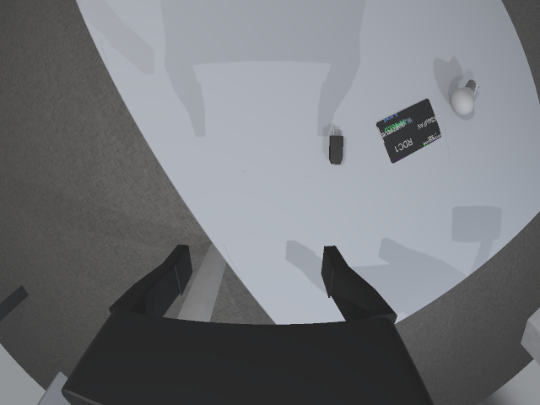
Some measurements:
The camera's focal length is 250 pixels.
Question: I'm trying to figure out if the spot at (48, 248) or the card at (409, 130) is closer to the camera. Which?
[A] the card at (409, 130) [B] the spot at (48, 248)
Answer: A

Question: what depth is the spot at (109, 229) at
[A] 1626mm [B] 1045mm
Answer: B

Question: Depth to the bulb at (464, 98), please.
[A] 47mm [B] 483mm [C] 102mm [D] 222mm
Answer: D

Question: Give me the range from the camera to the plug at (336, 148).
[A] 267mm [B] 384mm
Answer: A

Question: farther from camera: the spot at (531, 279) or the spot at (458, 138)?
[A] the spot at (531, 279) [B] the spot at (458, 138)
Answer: A

